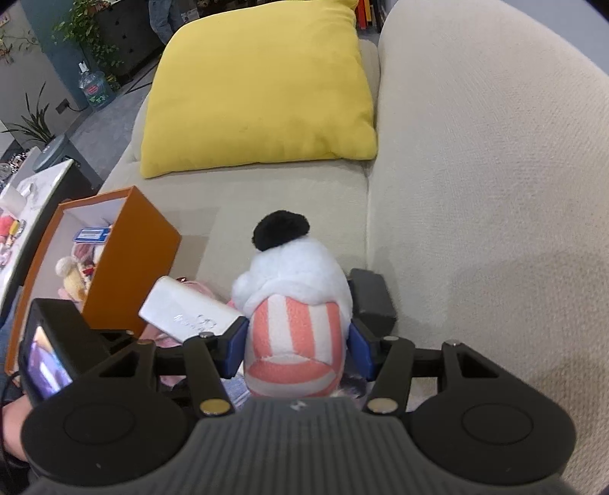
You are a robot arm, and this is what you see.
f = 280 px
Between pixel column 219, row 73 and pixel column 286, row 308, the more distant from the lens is pixel column 219, row 73.
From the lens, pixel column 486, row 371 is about 2.7 in away.
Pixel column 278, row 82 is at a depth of 13.6 in.
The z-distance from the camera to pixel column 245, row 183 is 15.9 in.
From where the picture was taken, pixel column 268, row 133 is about 14.5 in away.
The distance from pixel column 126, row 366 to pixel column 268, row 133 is 14.3 in.
